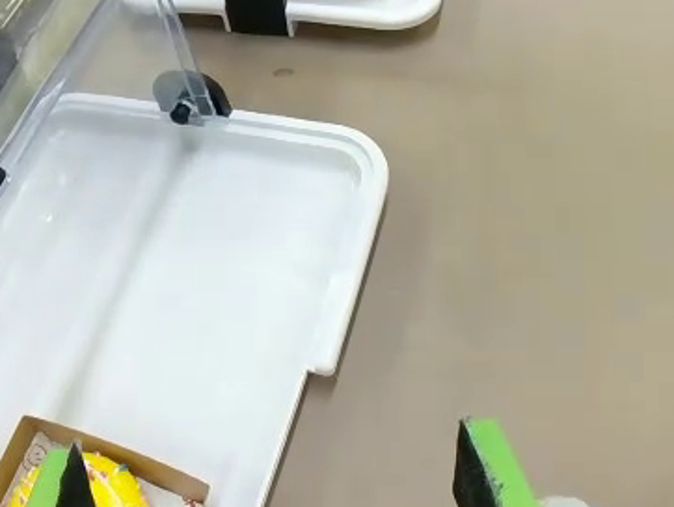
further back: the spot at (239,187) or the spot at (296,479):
The spot at (239,187)
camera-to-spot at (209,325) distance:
0.431 metres
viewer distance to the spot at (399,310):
0.435 metres
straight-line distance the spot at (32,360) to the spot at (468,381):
0.289 metres
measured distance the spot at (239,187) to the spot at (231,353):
0.127 metres
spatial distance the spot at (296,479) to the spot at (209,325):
0.116 metres
